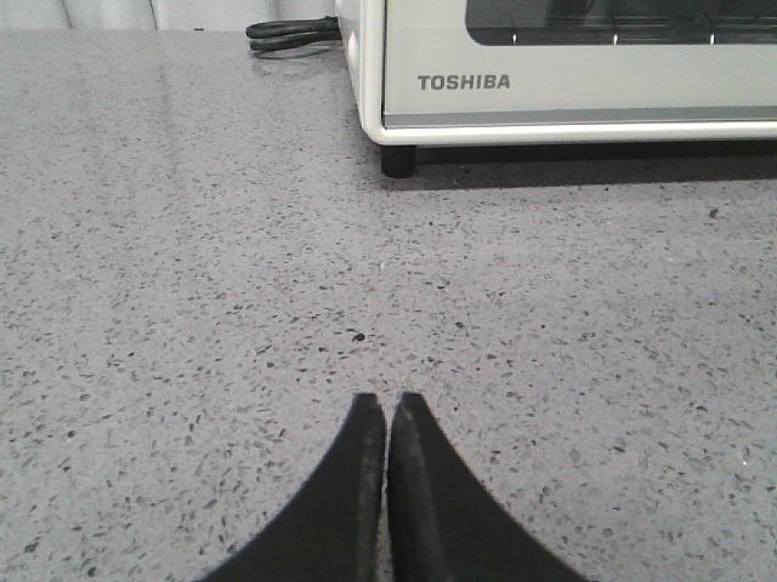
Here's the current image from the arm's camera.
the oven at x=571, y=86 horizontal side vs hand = right
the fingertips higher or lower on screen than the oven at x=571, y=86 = lower
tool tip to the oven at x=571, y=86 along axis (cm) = 17
